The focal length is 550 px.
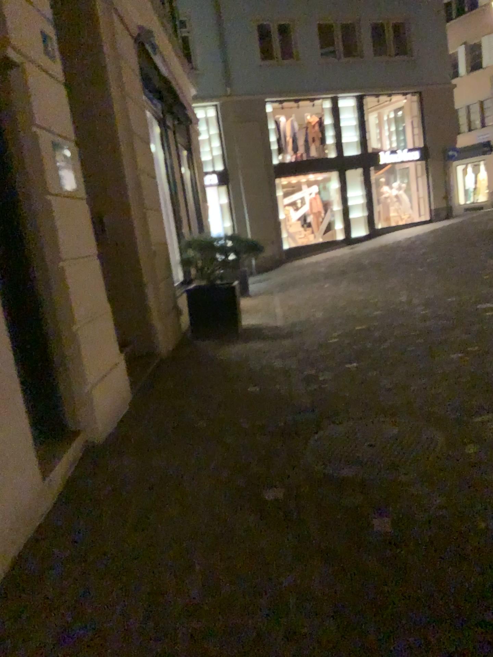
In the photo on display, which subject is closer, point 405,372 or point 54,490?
point 54,490

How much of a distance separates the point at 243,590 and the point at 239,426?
58.5 inches

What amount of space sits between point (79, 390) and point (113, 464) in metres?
0.58

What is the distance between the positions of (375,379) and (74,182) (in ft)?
7.68

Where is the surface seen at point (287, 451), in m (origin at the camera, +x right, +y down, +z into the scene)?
(0.22, 0.69, 2.91)

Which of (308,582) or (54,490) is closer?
(308,582)

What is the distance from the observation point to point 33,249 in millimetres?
3078

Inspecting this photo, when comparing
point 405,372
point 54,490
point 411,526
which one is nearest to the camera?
point 411,526

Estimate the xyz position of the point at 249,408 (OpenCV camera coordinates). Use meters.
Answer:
(0.02, 0.57, 3.64)

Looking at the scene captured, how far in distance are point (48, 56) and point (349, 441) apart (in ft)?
9.29

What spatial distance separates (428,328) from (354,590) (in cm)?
326

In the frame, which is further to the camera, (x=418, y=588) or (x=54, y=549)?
(x=54, y=549)

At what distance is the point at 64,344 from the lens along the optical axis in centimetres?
323

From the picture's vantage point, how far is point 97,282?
3.73 m

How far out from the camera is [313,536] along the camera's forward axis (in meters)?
2.15

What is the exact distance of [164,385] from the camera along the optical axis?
4.41 metres

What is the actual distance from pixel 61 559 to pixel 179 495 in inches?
23.2

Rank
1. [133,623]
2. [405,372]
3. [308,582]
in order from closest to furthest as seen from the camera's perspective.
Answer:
[133,623] → [308,582] → [405,372]

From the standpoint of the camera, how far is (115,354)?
379cm

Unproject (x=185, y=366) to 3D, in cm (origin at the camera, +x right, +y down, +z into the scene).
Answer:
(-54, 41, 491)

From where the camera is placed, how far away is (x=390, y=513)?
2207 millimetres

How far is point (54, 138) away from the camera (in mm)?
3215

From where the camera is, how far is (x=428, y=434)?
9.26ft
